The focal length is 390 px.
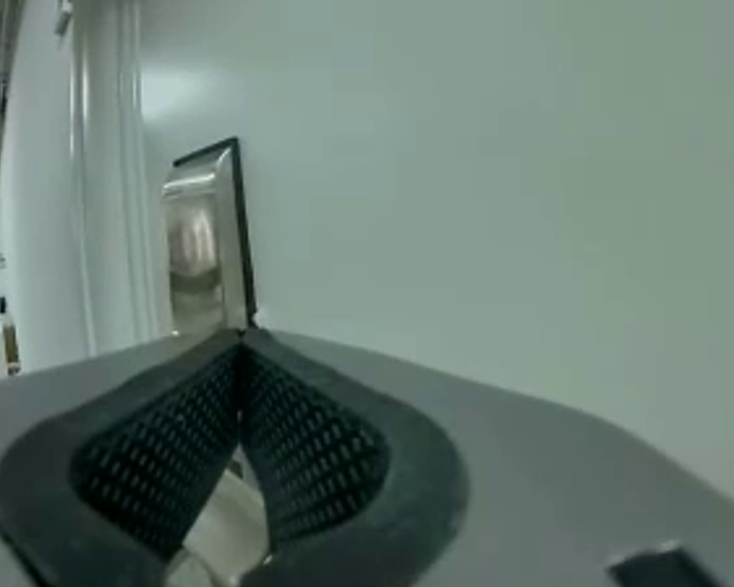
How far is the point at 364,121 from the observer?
0.391ft

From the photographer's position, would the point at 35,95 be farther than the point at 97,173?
Yes

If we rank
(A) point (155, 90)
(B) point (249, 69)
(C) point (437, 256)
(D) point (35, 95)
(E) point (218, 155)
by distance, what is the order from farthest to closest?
(D) point (35, 95), (A) point (155, 90), (E) point (218, 155), (B) point (249, 69), (C) point (437, 256)

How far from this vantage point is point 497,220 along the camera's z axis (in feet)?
0.338

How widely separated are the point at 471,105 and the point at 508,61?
0.015 meters

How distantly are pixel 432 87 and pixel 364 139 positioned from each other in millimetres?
29

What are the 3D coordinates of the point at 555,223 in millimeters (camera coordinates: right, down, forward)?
(45, -14, 95)

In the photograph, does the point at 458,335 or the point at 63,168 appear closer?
the point at 458,335

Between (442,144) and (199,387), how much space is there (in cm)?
9.0

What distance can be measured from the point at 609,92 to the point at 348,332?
0.106m

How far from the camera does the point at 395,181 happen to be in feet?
0.388

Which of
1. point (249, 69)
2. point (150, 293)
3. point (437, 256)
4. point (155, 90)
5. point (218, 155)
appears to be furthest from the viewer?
point (150, 293)

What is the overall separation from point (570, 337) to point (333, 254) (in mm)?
78

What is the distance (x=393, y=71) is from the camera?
0.352 feet

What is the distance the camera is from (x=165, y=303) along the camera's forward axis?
0.800 feet

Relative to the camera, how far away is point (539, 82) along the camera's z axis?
0.086m

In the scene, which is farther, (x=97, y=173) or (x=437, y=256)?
(x=97, y=173)

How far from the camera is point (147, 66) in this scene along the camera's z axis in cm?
21.1

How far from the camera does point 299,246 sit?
0.152 m

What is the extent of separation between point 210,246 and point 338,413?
0.396ft

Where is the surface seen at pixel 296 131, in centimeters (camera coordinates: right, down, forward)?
(-2.5, -6.0, 13.8)

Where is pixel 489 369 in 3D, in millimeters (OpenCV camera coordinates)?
(33, 21, 115)

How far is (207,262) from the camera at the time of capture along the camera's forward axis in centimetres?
18.2
